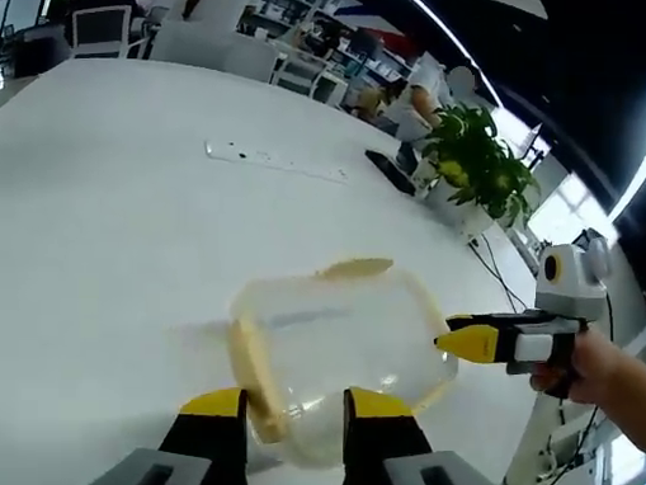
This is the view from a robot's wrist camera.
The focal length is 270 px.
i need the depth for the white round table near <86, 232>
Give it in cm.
The white round table near <86, 232> sits 16.5 centimetres from the camera.
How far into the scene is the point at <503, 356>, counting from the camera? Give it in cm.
The camera is separated from the point at <503, 356> by 15.8 centimetres.
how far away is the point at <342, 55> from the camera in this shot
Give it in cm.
Relative to the camera, the point at <342, 55> sits at a depth of 363.7 centimetres.
